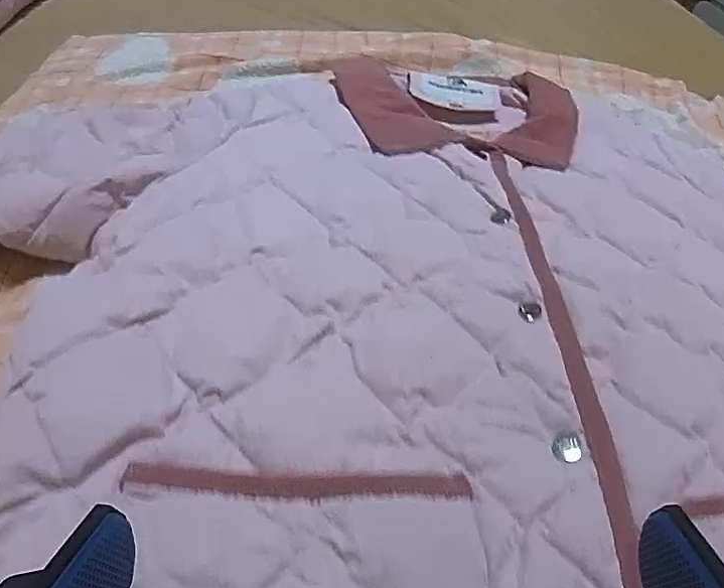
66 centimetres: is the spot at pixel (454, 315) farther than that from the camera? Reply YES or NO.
NO
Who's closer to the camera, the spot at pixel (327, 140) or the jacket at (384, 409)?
The jacket at (384, 409)
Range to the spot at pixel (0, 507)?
20.9 centimetres
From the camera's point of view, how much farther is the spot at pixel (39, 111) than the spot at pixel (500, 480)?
31.2 centimetres
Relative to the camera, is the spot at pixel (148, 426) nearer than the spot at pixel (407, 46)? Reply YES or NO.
YES
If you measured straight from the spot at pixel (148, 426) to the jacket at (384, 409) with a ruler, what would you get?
10.8 centimetres
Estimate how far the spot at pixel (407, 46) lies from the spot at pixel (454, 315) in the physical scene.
49.4 centimetres
